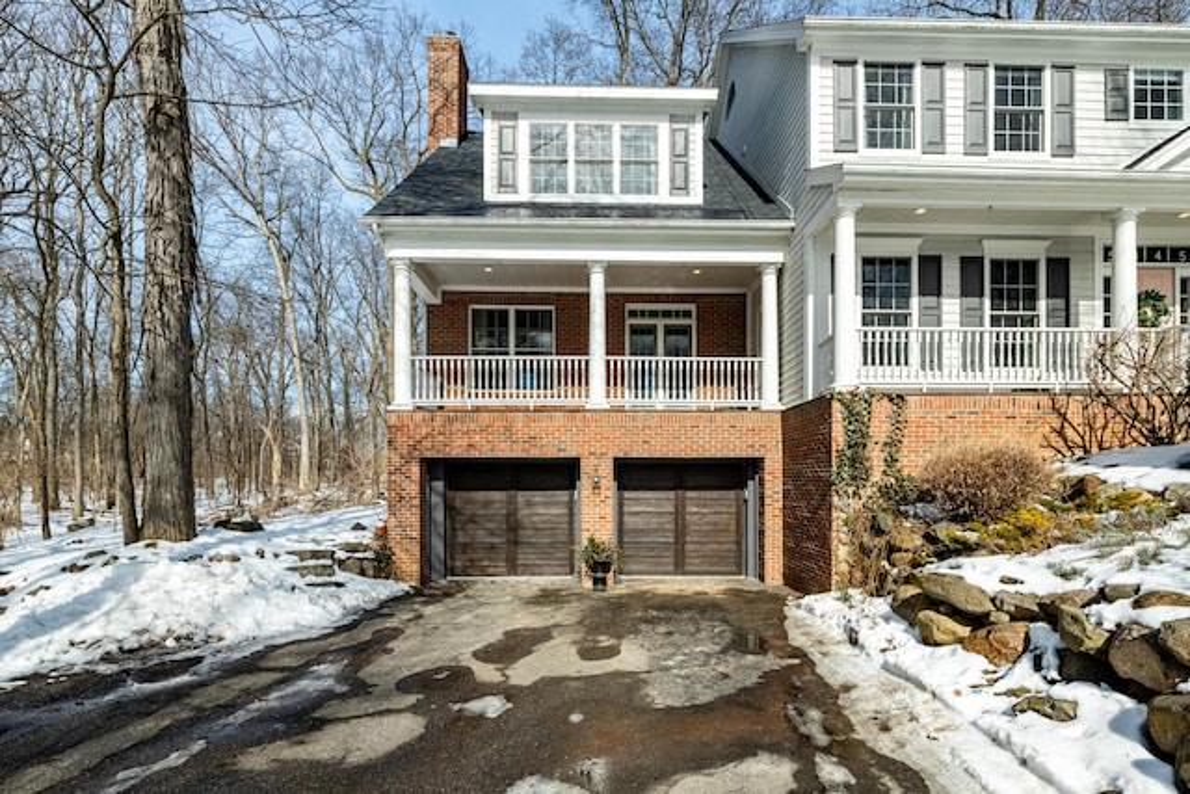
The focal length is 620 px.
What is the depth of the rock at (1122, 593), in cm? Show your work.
Edge pixels: (1100, 592), (1139, 592)
Real size ≈ 27.6 cm
Apparent size = 1139 - 1100 = 39 px
Distance from the camera = focal length * real size / apparent size = 620 * 27.6 / 39 = 438.8 cm
